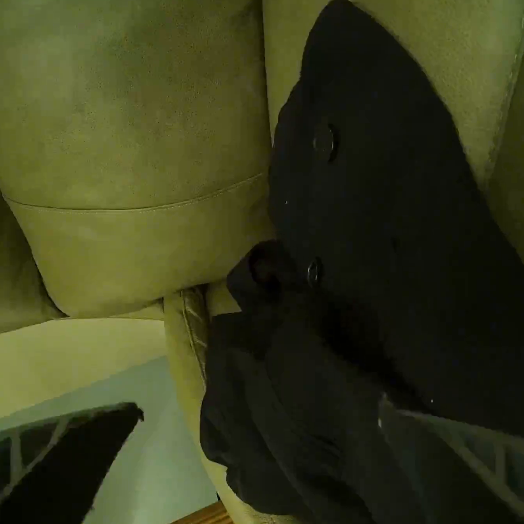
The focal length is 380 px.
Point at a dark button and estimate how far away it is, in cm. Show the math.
Position in the image: (326, 140)
Endpoints: (325, 122), (325, 161)
Size in the image = 161 - 122 = 39 px
Real size ≈ 2.3 cm
Distance from the camera = focal length * real size / size in the image = 380 * 2.3 / 39 = 22.4 cm
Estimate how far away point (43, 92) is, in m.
0.335
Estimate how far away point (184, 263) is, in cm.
50.7
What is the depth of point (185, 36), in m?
0.320
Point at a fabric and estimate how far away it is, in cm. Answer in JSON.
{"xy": [101, 57], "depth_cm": 31.4}
